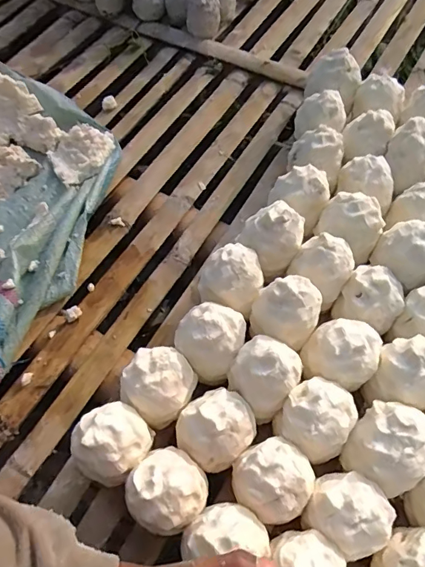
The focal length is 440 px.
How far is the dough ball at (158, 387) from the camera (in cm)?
52.9
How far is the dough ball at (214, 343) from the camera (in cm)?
54.1
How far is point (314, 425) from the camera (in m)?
0.473
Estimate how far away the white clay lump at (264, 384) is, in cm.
51.8
